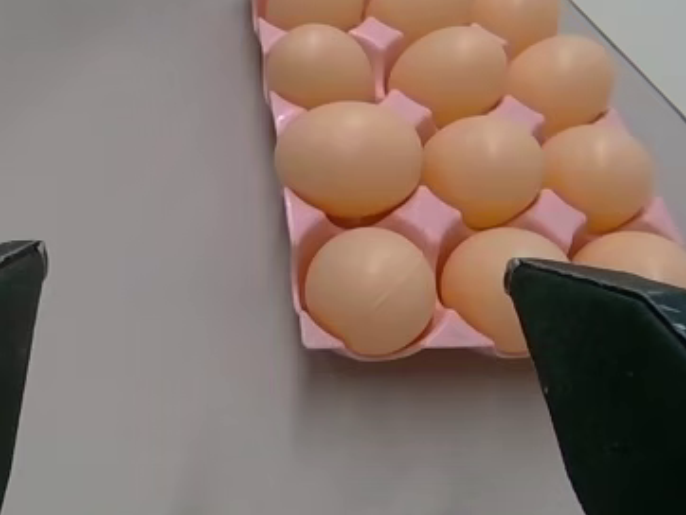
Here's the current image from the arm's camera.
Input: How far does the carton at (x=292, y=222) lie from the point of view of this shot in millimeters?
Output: 244 mm
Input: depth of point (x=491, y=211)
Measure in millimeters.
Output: 259 mm
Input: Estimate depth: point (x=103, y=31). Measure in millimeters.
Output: 322 mm
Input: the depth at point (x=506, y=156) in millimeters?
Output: 263 mm
